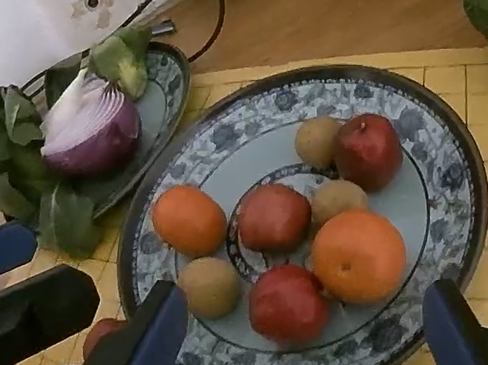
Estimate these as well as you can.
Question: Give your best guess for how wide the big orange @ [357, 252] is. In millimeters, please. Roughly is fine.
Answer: 34

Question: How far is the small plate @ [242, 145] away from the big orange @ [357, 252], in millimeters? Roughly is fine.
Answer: 117

